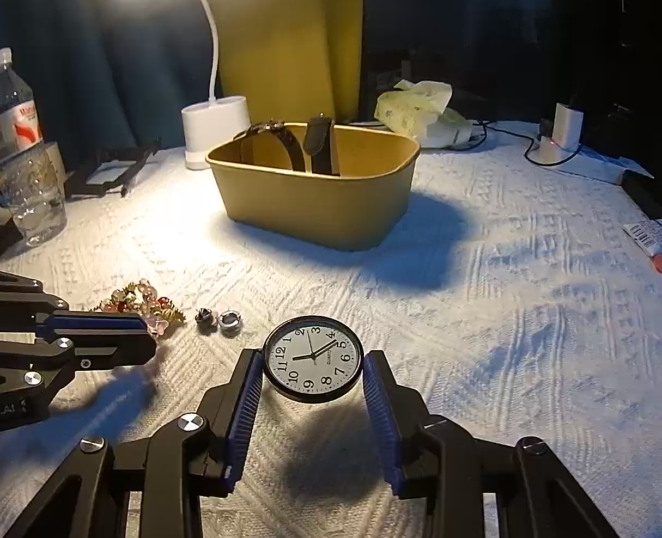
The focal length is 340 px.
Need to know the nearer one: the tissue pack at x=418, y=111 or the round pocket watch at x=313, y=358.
Measured from the camera, the closer of the tissue pack at x=418, y=111 and the round pocket watch at x=313, y=358 is the round pocket watch.
